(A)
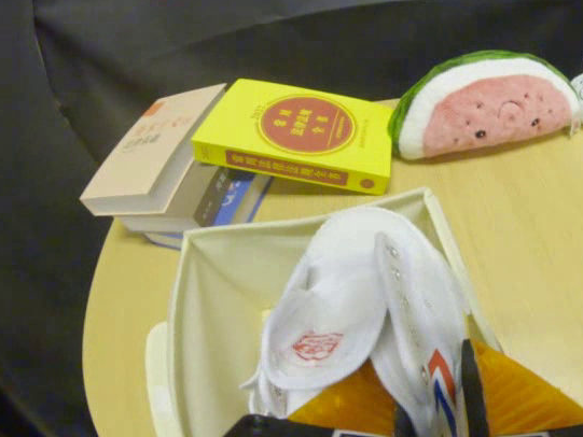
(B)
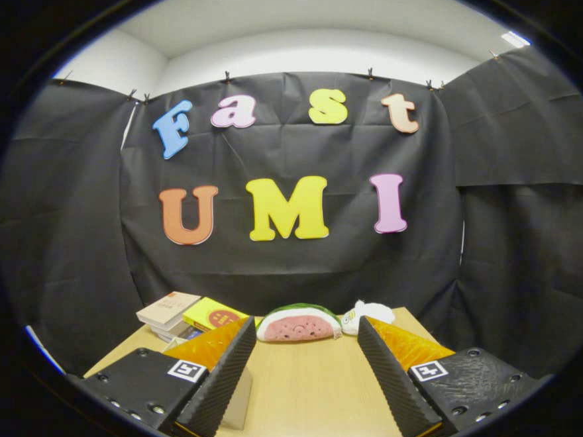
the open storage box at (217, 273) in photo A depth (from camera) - 31.5 cm
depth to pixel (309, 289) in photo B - 94.5 cm
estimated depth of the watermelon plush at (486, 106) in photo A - 37.6 cm
